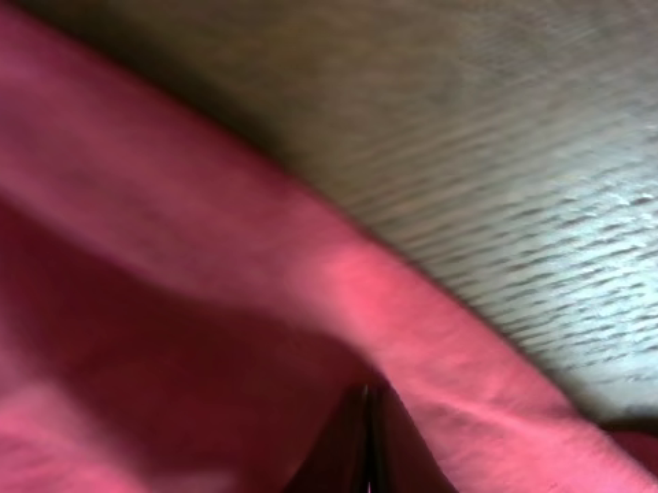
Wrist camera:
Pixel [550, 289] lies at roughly 8 cm from the camera.
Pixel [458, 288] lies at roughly 8 cm from the camera.
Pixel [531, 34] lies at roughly 6 cm from the camera.
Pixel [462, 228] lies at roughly 8 cm from the camera.
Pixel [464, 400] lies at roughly 9 cm from the camera.
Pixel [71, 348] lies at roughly 9 cm from the camera.
